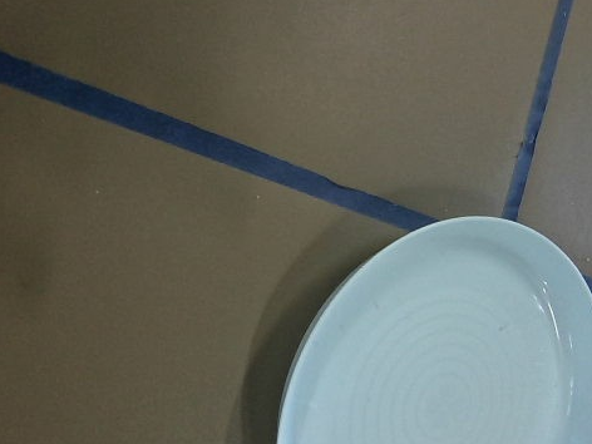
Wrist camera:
larger camera distance the plate @ (438,380) or the point at (109,196):
The plate @ (438,380).
dist the plate @ (438,380) to the point at (131,157):
171 mm.
the point at (94,265) distance from lens:
213 mm.
the point at (94,265)–the point at (109,196) distance:
25 mm.
the point at (379,326) vs the point at (131,157) nearer camera:
The point at (131,157).
depth reading for the point at (385,126):
256 mm.
the point at (484,49) depth value:
274 mm.
